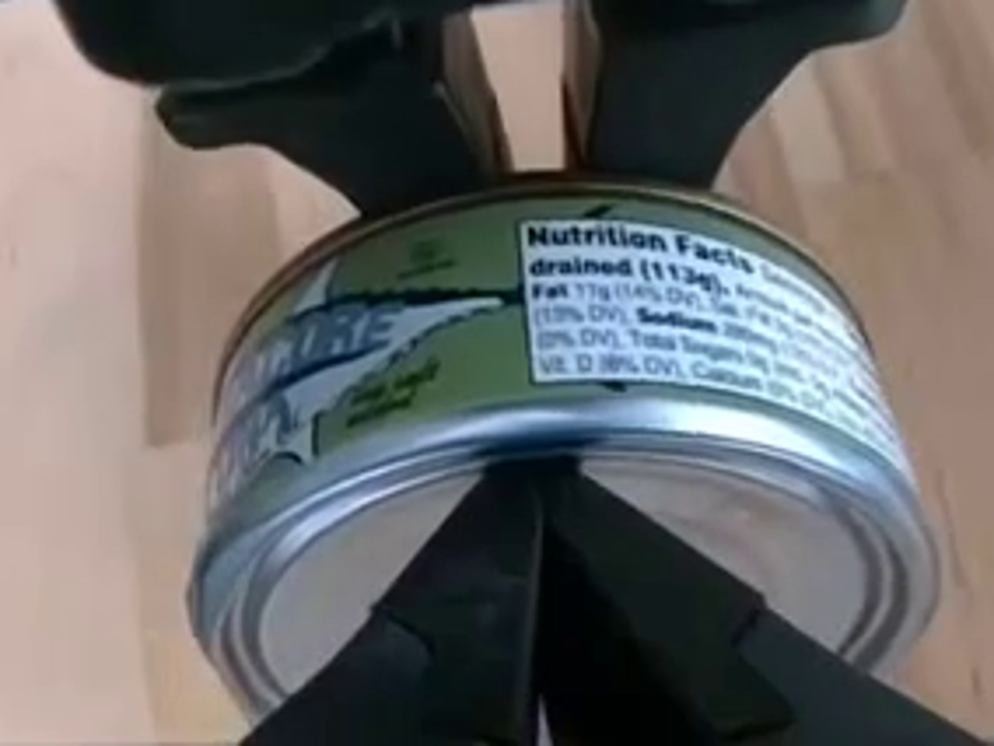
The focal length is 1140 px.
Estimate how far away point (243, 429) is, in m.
0.121
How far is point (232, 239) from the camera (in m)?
0.218
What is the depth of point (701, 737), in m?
0.060
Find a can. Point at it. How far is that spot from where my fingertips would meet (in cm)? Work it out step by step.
Where the fingertips would meet: pixel (548, 514), depth ≈ 10.9 cm
Can: pixel (575, 316), depth ≈ 10.9 cm
Forward = object depth − fingertip depth = 10.9 − 10.9 = 0.0 cm
Right of the fingertips ≈ 0.3 cm
Down from the fingertips ≈ -1.9 cm
Distance = √(forward² + right² + down²) = √(0.0² + 0.3² + (-1.9)²) = 1.9 cm
